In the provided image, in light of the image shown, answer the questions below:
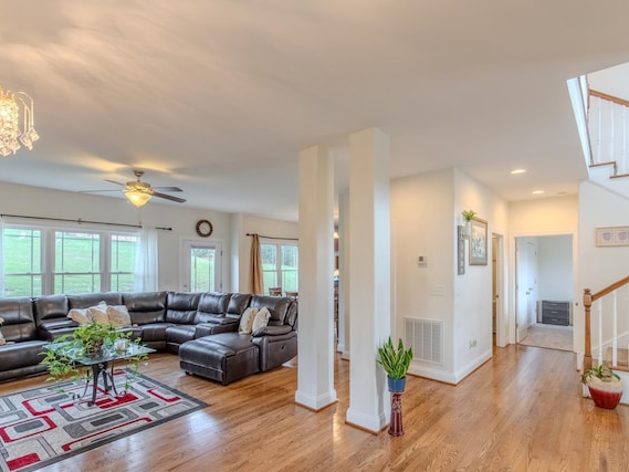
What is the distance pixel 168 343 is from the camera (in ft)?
19.1

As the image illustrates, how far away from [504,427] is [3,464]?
392cm

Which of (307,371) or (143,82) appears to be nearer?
(143,82)

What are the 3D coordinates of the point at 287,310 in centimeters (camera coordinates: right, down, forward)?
(-38, 109, 522)

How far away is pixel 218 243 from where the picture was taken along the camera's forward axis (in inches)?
331

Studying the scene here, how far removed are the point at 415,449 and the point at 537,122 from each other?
2.81 m

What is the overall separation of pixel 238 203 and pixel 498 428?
5714mm

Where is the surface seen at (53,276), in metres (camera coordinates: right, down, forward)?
(-4.33, 0.68, 6.09)

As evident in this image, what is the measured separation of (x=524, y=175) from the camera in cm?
454

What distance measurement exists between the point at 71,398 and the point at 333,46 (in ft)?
13.9

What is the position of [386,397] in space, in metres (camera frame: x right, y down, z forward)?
(0.64, 1.43, 3.11)

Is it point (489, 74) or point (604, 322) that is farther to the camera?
point (604, 322)

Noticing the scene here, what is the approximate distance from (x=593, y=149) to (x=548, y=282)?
15.6ft

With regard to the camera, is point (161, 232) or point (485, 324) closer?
point (485, 324)

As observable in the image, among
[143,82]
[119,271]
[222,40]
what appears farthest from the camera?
[119,271]

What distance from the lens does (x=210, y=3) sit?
1.60 metres

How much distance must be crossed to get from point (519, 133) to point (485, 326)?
10.6 feet

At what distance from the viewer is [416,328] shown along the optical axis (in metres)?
4.51

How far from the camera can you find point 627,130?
4629mm

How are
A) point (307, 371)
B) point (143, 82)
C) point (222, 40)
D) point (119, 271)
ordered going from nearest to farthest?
point (222, 40) < point (143, 82) < point (307, 371) < point (119, 271)

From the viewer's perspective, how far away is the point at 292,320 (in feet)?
17.3

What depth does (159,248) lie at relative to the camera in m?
7.37

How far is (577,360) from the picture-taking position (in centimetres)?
497
